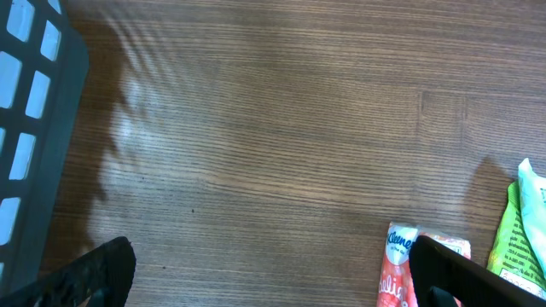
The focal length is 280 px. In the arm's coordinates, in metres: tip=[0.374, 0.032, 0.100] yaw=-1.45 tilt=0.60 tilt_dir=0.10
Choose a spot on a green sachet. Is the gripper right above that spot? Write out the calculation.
Green sachet: pixel (513, 263)
Going straight down, the gripper lands at: (270, 221)
Gap right in the image: about 0.169 m
Gap up in the image: about -0.028 m
Image right, in the arm's axes = (cos(yaw), sin(yaw)) = (cos(-1.45), sin(-1.45)) = (0.121, -0.993)
Image up, in the arm's axes = (-sin(yaw), cos(yaw)) = (0.993, 0.121)
Move = gap right * image right + gap up * image up = 0.169 * (0.121, -0.993) + (-0.028) * (0.993, 0.121) = (-0.007, -0.171) m
Goal = tip + move = (0.374, 0.032) + (-0.007, -0.171) = (0.367, -0.139) m
Distance to move = sqrt((-0.007)^2 + (-0.171)^2) = 0.171 m
Lined up (within 0.02 m)? 0.171 >= 0.02, so no
